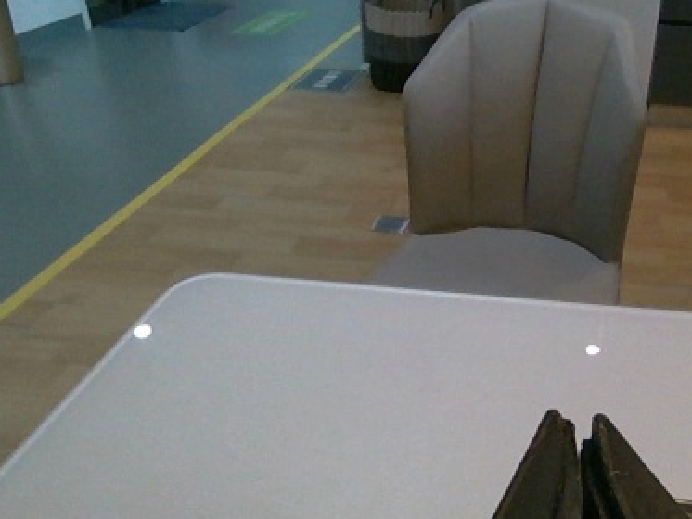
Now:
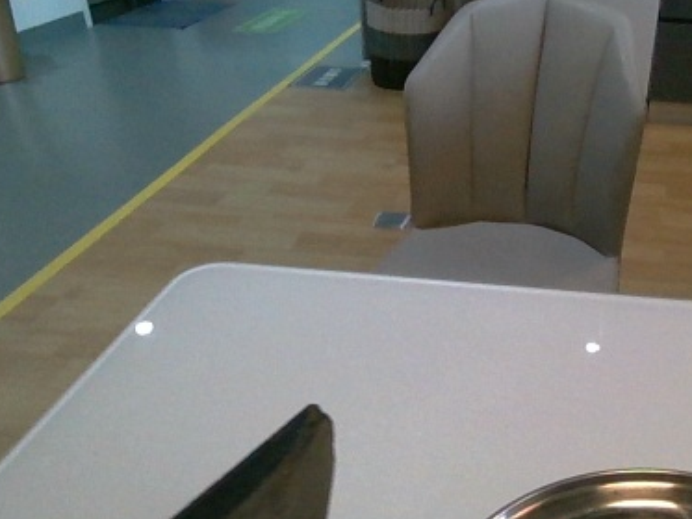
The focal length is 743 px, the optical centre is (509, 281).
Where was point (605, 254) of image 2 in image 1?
[606, 261]
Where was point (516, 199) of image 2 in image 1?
[516, 204]
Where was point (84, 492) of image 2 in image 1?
[72, 512]
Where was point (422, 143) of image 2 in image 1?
[420, 148]
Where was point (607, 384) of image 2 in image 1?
[608, 399]
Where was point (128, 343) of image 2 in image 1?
[120, 356]
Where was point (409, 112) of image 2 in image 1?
[407, 116]
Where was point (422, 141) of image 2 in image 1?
[420, 147]
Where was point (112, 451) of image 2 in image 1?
[102, 469]
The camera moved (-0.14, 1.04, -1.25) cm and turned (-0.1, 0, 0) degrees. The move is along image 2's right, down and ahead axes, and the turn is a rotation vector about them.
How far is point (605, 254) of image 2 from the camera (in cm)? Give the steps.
Same point in image 1: (606, 261)
Lens distortion: small
Corrected for the turn = (606, 261) rotated by (0.1, 0, 0) degrees = (606, 260)
Parallax in y = 260 - 254 = 6 px, too small to triangulate
Depth by eye ~ 147.0 cm
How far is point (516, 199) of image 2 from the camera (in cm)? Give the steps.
Same point in image 1: (516, 204)
Lens distortion: small
Corrected for the turn = (516, 204) rotated by (0.1, 0, 0) degrees = (516, 203)
Parallax in y = 203 - 199 = 4 px, too small to triangulate
Depth by eye ~ 150.8 cm
